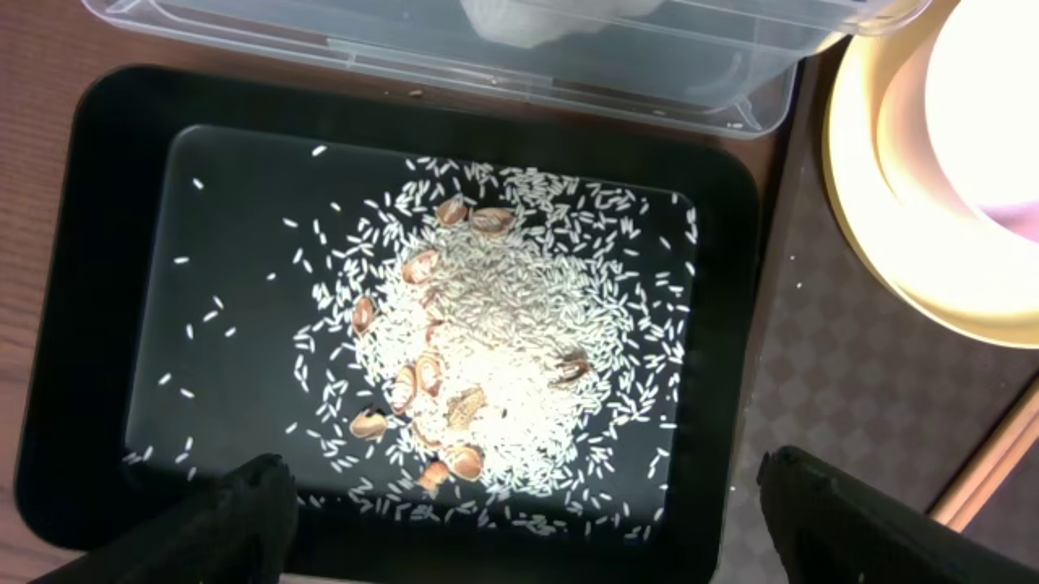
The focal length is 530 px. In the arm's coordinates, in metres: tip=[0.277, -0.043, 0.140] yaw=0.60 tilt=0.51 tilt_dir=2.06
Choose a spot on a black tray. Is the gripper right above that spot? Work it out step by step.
Black tray: at (85, 502)
Spot straight below the gripper: (499, 384)
Error right in the image: about -0.170 m
Error up in the image: about -0.048 m
Image right, in the arm's axes = (cos(yaw), sin(yaw)) = (cos(0.60), sin(0.60)) = (0.825, 0.565)
Image up, in the arm's axes = (-sin(yaw), cos(yaw)) = (-0.565, 0.825)
Move = error right * image right + error up * image up = -0.170 * (0.825, 0.565) + (-0.048) * (-0.565, 0.825) = (-0.113, -0.136) m
New position = tip + move = (0.277, -0.043) + (-0.113, -0.136) = (0.164, -0.179) m
Distance to move = sqrt((-0.113)^2 + (-0.136)^2) = 0.177 m
Lined up (within 0.02 m)? 0.177 >= 0.02, so no
